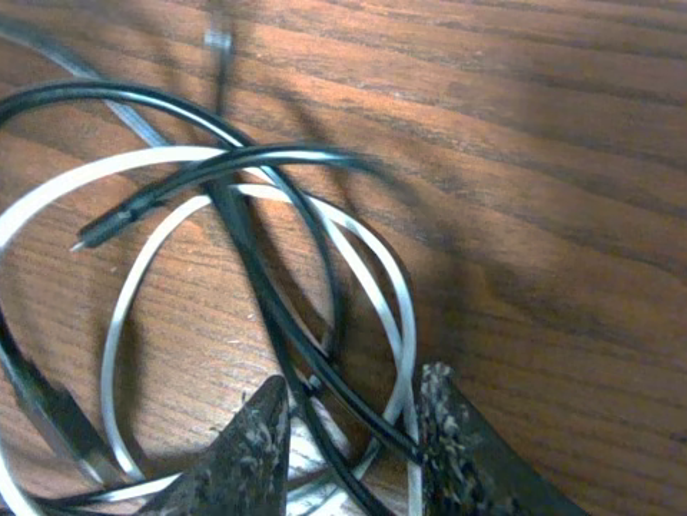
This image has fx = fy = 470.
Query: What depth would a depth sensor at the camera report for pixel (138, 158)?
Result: 0.144 metres
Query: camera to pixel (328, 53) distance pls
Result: 0.137 metres
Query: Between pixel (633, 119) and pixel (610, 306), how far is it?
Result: 0.047 metres
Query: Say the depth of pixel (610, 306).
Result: 0.109 metres
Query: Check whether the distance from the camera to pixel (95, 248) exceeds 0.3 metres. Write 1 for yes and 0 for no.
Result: 0
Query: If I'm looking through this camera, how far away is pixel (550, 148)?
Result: 0.118 metres
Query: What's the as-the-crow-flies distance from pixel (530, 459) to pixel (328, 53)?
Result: 0.121 metres
